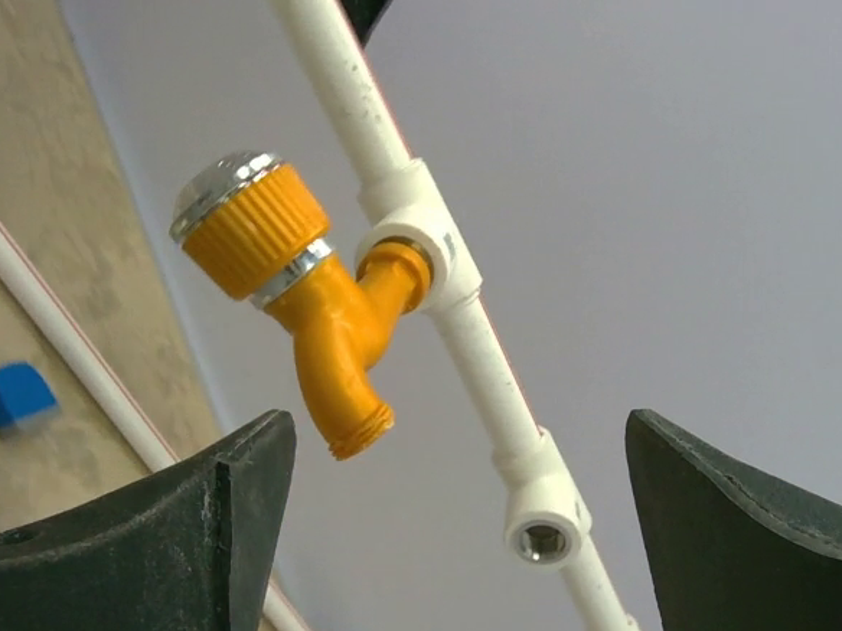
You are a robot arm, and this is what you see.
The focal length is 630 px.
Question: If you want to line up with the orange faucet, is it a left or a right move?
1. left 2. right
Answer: 1

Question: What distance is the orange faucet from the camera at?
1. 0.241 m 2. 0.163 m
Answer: 2

